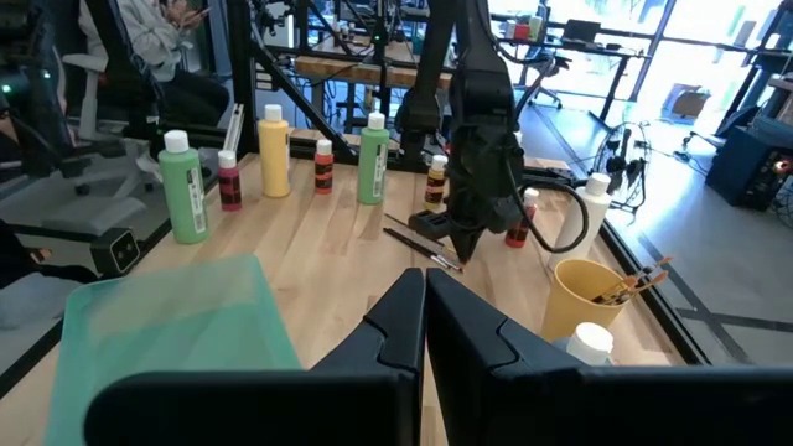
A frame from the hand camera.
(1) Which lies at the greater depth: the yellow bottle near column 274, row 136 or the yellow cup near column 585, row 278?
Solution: The yellow bottle sits farther back.
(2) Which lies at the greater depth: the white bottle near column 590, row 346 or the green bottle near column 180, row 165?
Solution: The green bottle sits farther back.
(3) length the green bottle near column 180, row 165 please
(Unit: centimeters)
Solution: Looks like 16.3 cm.
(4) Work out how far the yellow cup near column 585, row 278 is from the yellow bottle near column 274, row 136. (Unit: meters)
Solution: It comes to 0.513 m.
